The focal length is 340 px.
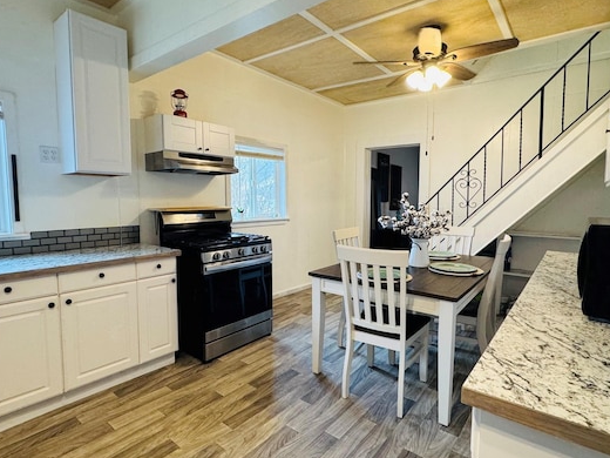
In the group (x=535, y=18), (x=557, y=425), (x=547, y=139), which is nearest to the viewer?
(x=557, y=425)

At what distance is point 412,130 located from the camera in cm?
495

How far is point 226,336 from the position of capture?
290cm

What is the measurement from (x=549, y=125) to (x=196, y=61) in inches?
160

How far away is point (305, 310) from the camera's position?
13.3ft

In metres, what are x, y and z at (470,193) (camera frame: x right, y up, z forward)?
(2.22, 0.48, 4.56)

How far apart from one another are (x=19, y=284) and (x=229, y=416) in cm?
145

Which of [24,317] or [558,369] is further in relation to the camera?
[24,317]

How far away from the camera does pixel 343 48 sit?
11.3ft

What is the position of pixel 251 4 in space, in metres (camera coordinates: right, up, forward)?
(-0.30, 1.26, 1.90)

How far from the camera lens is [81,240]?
107 inches

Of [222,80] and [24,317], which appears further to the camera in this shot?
[222,80]

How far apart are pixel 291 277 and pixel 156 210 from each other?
7.27ft

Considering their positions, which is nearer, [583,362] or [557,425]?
[557,425]

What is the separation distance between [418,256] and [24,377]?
2.73m

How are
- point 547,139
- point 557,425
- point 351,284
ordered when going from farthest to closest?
point 547,139, point 351,284, point 557,425

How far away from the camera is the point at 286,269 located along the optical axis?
4640mm

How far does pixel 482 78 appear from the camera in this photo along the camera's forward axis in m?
4.33

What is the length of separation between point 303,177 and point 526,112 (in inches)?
113

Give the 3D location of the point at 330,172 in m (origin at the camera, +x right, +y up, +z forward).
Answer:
(0.40, 0.91, 5.40)

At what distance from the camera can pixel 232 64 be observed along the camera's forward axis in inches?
149

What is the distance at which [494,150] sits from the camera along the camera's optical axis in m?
4.38

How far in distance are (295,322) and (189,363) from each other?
48.5 inches
